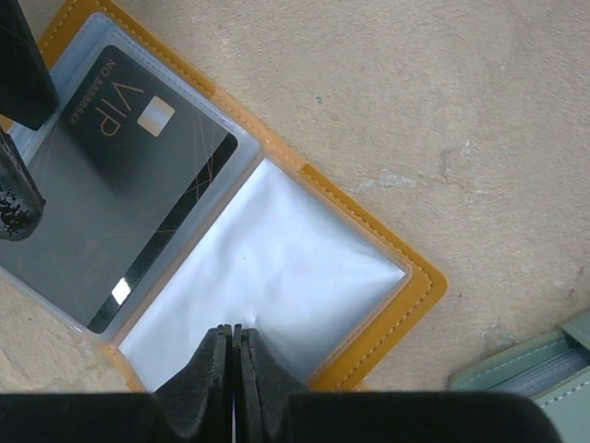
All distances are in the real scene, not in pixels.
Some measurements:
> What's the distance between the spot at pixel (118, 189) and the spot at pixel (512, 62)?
14.0 centimeters.
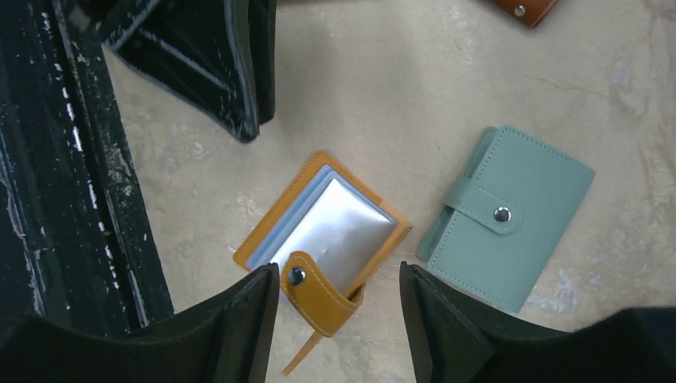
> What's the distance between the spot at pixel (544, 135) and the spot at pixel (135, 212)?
31.1 centimeters.
